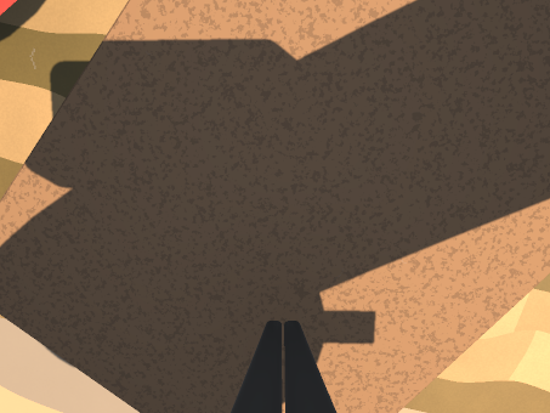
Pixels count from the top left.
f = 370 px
Which one is closer to the lens, the point at (475, 397) or the point at (243, 116), in this image?
=> the point at (243, 116)
How much is the distance from the point at (102, 278) to the box near (300, 180), in cm?
=> 6.6 centimeters
What's the distance to the box near (300, 180) from the camera position, in cm?
=> 9.9 centimeters
What's the as-the-crow-flies distance from the point at (57, 239) to the point at (475, 397), in cm?
=> 16.2 centimeters
How far away from the viewer does the point at (32, 182) sit, in cm?
=> 10.3 centimeters
What's the spatial distance between the point at (243, 116) and the point at (160, 58), in cm?
=> 2.6 centimeters
Find the depth of the point at (160, 58). [cm]
=> 9.3 centimeters
